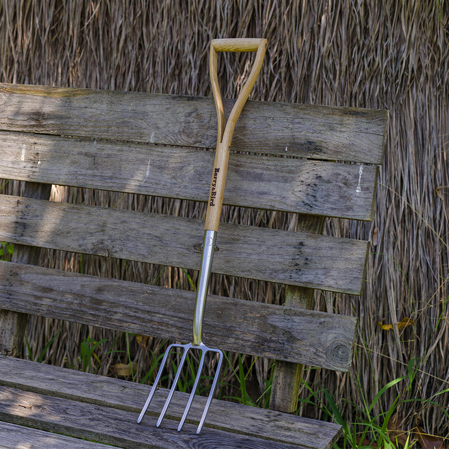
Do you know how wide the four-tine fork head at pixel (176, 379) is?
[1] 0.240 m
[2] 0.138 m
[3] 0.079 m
2

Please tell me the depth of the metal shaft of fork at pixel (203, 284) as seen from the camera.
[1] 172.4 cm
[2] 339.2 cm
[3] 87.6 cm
1

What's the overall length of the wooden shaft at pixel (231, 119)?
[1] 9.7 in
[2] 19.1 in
2

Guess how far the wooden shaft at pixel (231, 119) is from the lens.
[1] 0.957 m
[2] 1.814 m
2

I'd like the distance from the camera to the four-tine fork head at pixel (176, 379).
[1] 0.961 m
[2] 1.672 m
2

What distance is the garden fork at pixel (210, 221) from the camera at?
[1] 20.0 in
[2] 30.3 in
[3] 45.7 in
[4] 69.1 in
4

